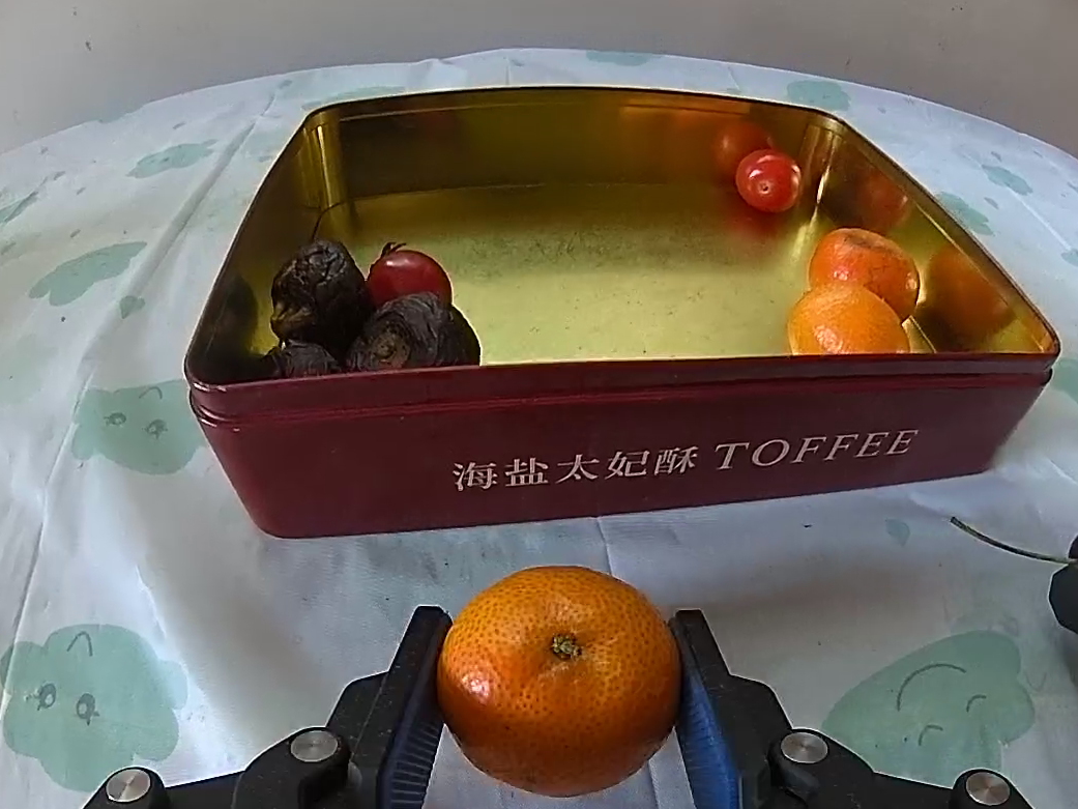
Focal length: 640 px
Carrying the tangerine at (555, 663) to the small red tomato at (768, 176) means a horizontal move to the right in the frame.
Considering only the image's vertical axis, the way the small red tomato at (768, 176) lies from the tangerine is up.
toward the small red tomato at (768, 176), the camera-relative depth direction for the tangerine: farther
